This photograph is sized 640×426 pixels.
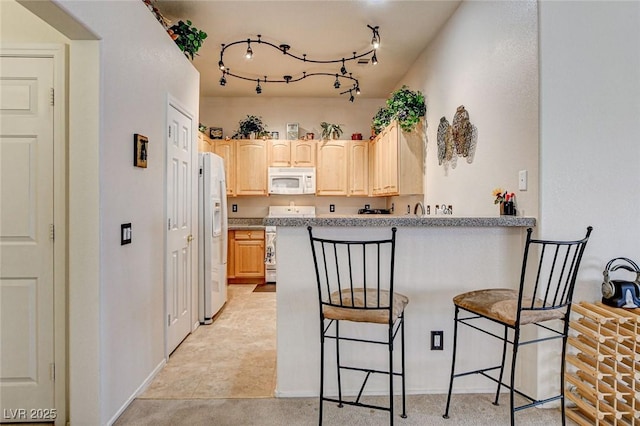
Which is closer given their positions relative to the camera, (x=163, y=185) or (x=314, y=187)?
(x=163, y=185)

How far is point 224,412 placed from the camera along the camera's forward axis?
2064mm

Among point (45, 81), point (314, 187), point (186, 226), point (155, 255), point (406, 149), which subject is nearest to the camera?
point (45, 81)

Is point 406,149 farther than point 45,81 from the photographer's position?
Yes

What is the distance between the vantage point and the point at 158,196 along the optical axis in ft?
8.60

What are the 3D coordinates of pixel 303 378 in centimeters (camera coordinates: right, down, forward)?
(-10, 102, 220)

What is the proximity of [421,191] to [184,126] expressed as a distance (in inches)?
103

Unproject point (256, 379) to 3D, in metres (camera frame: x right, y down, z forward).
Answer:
(-0.44, 1.15, 2.46)

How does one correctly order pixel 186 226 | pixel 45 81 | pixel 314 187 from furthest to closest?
pixel 314 187
pixel 186 226
pixel 45 81

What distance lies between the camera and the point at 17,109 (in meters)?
1.90

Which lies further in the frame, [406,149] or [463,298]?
[406,149]

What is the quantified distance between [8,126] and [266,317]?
8.95ft

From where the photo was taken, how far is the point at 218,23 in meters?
3.38

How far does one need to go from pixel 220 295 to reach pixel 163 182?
1.72m

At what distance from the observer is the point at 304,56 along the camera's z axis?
164 inches

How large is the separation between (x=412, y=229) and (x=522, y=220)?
64 centimetres

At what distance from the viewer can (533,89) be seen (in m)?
2.14

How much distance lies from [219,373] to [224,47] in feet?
10.7

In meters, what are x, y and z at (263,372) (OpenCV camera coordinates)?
(-0.41, 1.15, 2.56)

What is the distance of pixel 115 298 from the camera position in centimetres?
200

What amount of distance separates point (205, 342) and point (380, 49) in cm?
354

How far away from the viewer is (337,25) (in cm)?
343

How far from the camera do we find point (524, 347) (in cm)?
222
